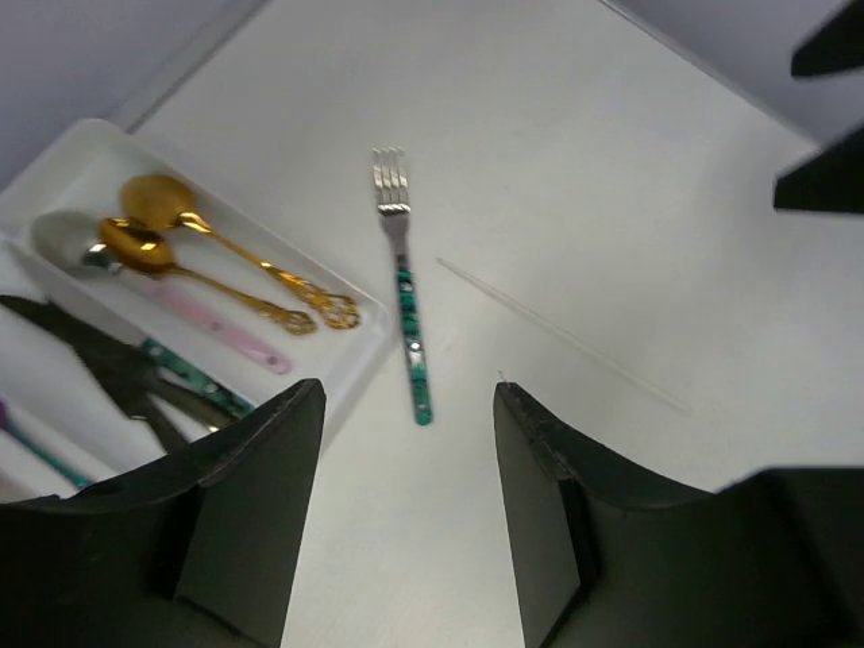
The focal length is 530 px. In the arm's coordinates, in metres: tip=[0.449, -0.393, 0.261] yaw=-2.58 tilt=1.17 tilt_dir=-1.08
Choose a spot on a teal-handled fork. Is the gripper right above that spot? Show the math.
Teal-handled fork: at (407, 299)
Going straight down, the gripper lands at: (364, 448)
Offset right in the image ≈ 0.027 m
Offset up in the image ≈ 0.109 m
Image right, in the arm's axes = (cos(yaw), sin(yaw)) = (cos(-2.58), sin(-2.58)) = (-0.846, -0.533)
Image up, in the arm's axes = (-sin(yaw), cos(yaw)) = (0.533, -0.846)
Move = offset right · image right + offset up · image up = 0.027 · (-0.846, -0.533) + 0.109 · (0.533, -0.846) = (0.035, -0.107) m
Target = tip + move = (0.449, -0.393) + (0.035, -0.107) = (0.484, -0.500) m
Distance to move = √(0.035² + (-0.107)²) = 0.113 m
Lined up (within 0.02 m)? 0.113 ≥ 0.02, so no
